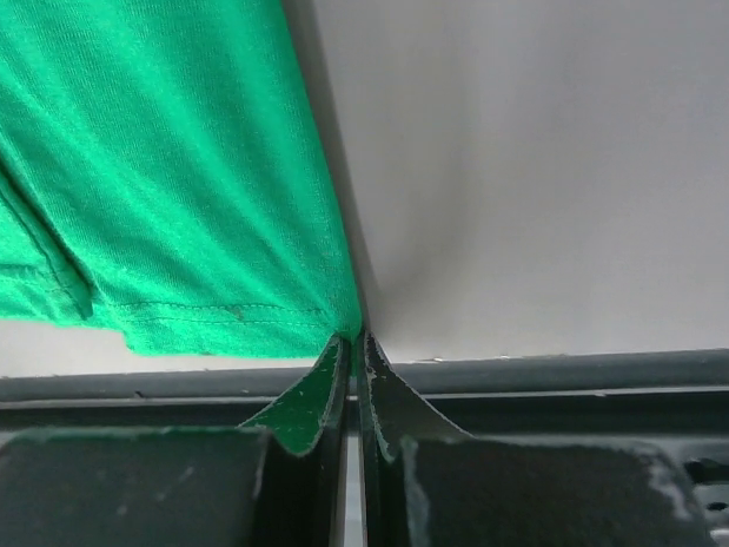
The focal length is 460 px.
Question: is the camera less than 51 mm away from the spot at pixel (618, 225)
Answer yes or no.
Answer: no

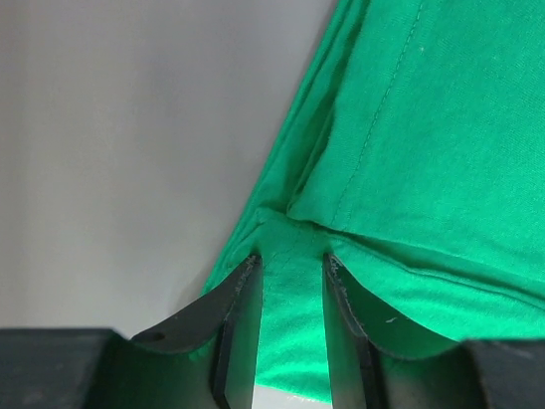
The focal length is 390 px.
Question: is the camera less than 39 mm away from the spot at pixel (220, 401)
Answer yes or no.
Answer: no

